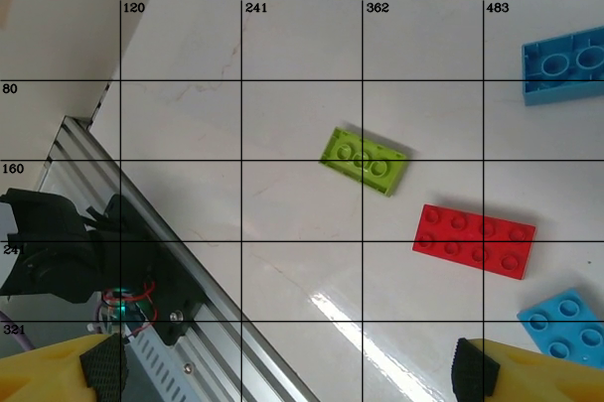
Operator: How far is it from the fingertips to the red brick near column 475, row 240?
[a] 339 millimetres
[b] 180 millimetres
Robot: b
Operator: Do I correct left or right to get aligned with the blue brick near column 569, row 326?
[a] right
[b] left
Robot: a
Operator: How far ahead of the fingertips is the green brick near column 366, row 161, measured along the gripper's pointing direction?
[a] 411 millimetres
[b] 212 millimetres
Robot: b
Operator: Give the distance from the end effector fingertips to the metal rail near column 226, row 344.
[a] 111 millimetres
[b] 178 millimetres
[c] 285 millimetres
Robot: c
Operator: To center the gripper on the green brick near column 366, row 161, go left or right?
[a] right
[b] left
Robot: a
